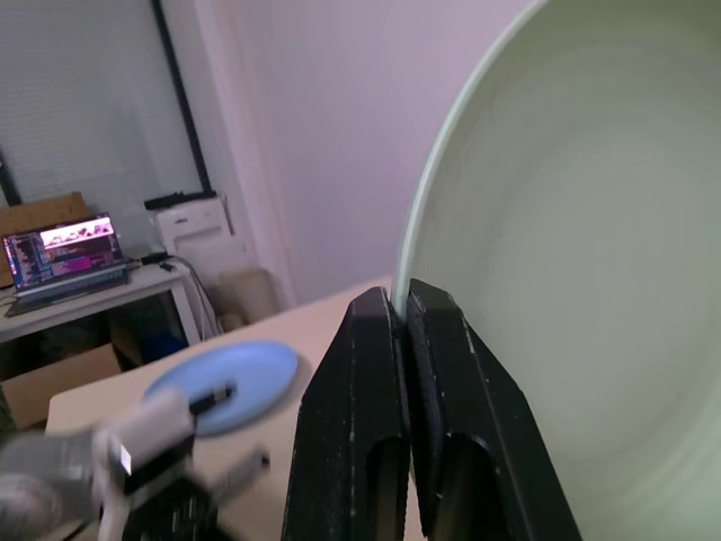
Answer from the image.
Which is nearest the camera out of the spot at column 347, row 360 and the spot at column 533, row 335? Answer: The spot at column 347, row 360, I think.
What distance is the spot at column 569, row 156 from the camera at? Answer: 12.1 cm or so.
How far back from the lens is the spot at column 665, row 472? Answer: The depth is 14.1 cm.
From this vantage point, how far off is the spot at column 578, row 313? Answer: The spot at column 578, row 313 sits about 12.5 cm away.
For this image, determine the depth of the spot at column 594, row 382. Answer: The depth is 13.1 cm.
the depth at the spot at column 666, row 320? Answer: Looks like 13.8 cm.
